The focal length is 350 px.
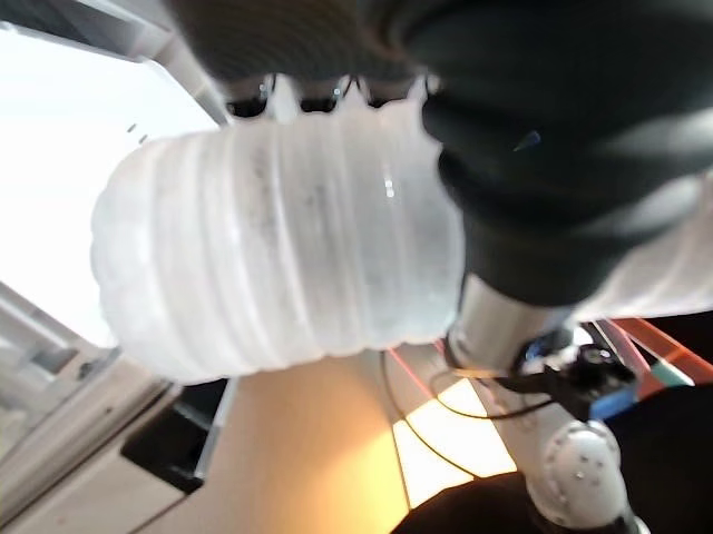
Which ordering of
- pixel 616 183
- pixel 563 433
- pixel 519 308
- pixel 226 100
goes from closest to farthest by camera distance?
pixel 616 183 < pixel 519 308 < pixel 226 100 < pixel 563 433

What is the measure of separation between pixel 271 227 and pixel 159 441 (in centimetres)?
10.8

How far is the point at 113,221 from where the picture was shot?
88mm

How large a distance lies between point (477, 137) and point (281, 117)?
0.247 feet

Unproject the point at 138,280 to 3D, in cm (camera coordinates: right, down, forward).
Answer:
(-5.7, -0.1, 8.9)

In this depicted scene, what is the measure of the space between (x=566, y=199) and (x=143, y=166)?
0.323 ft

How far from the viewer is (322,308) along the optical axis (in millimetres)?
95

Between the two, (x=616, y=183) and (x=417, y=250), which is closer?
(x=616, y=183)

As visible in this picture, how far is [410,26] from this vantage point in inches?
2.01

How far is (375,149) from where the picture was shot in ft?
0.30

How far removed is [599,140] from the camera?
50 mm

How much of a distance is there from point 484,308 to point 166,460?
141mm

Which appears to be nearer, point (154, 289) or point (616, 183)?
point (616, 183)

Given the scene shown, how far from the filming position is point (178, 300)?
0.297ft

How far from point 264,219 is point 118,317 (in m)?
0.05

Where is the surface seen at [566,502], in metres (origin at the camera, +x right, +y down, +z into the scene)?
(0.142, 0.151, 0.244)

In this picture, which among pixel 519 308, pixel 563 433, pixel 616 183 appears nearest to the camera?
pixel 616 183

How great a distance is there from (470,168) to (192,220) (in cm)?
6.8

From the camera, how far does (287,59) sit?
0.08m

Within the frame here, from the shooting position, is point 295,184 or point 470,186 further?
point 295,184

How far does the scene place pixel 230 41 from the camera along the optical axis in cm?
7.1

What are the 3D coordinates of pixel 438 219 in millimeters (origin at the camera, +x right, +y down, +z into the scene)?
(19, -17, 91)

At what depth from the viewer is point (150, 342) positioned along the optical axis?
93 mm
